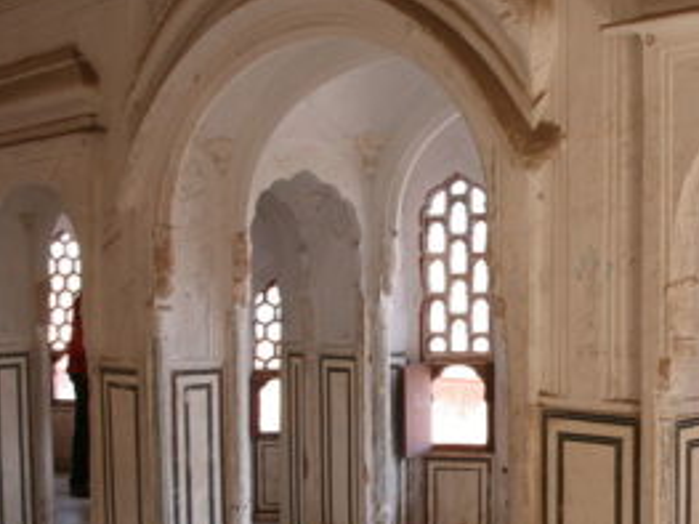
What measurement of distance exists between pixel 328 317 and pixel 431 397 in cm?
97

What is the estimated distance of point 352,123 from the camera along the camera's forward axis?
766 centimetres

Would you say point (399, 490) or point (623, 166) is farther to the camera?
point (399, 490)

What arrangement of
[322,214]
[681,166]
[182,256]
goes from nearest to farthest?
[681,166]
[182,256]
[322,214]

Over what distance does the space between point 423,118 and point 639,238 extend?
3722 mm

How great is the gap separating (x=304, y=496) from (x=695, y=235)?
4.68m

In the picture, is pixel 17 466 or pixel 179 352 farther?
pixel 17 466

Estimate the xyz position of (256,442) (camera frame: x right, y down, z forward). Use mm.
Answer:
(-733, 1453, 9276)

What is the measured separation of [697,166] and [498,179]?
32.8 inches

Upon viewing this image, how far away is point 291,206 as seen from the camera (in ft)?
26.9

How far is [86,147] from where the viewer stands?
6924 millimetres

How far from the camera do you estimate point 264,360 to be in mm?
9445

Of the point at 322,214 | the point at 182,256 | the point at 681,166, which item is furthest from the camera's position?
the point at 322,214

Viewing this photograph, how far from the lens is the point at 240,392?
22.7ft

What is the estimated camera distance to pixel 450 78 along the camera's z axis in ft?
15.0

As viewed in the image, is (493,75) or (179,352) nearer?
(493,75)

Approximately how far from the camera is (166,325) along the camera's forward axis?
6603mm

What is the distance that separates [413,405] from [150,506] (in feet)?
6.94

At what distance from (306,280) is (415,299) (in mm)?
786

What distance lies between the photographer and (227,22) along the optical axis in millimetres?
5815

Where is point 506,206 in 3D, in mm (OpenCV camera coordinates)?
(595, -213, 4325)

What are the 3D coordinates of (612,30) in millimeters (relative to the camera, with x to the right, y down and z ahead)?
(905, -796, 3918)

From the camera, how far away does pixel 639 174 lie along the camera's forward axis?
3977 millimetres
